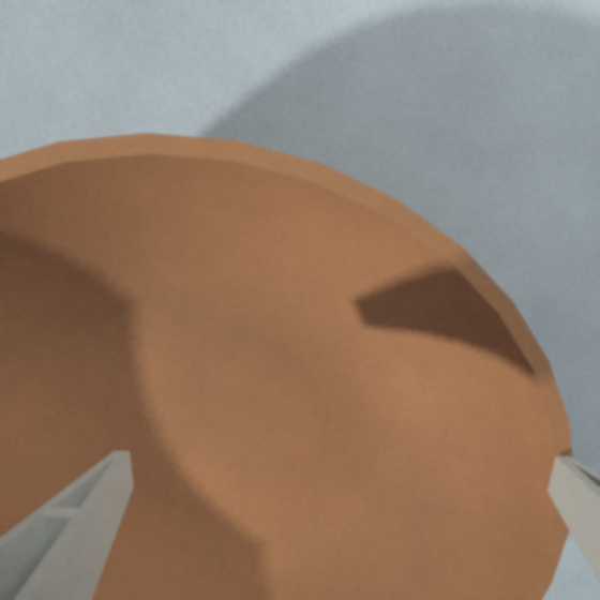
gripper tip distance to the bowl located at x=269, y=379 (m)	0.041
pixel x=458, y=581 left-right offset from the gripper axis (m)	right 0.031
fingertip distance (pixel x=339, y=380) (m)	0.038
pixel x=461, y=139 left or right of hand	right
